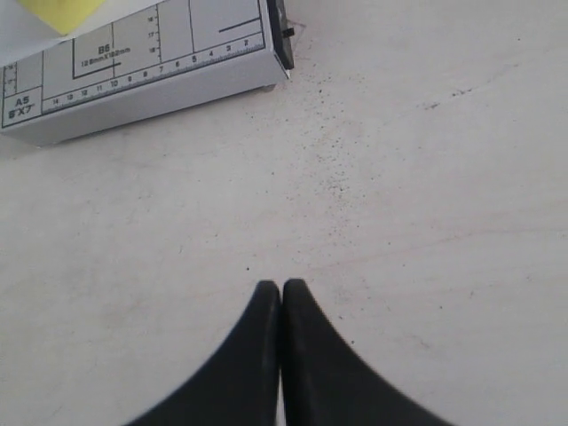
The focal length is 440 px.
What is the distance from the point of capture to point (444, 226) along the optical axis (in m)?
0.213

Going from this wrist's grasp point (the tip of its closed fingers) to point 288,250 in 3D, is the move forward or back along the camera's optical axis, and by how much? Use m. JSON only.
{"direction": "forward", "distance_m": 0.114}

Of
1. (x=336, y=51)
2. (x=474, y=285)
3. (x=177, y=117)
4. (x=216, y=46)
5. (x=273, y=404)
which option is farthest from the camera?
(x=177, y=117)

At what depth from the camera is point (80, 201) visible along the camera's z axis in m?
0.282

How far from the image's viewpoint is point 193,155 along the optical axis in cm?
26.4

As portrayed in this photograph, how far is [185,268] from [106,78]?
116 millimetres

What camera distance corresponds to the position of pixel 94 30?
25.9cm

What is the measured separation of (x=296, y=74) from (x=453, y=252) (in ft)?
0.427

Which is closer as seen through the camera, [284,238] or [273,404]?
[273,404]

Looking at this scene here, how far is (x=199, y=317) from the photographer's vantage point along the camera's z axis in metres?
0.241

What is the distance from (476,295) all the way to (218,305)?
13.0 centimetres

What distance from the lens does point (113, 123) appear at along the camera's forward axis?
0.892 feet

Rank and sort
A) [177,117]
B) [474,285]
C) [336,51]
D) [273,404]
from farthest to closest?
[177,117], [336,51], [474,285], [273,404]

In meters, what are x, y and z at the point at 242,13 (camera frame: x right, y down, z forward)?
(-0.021, -0.095, 0.230)

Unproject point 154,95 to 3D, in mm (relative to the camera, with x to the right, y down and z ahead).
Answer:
(-72, -56, 246)

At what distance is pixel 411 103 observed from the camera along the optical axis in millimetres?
231

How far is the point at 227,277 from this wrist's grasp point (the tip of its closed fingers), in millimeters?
125

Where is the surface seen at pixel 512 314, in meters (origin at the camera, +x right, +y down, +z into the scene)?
(0.102, 0.053, 0.196)

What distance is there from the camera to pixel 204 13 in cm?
23.8

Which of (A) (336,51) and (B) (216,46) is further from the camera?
(A) (336,51)

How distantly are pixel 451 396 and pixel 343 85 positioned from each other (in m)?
0.164

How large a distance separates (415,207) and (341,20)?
0.384 ft

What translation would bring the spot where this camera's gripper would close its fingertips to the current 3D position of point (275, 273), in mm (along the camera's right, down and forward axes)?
(-3, 10, 113)

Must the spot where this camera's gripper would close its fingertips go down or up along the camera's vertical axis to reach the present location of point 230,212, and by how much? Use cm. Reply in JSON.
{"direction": "up", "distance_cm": 2.2}

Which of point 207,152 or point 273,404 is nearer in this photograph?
point 273,404

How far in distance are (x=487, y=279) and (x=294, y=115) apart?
0.130 meters

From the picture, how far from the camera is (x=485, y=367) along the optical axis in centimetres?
19.5
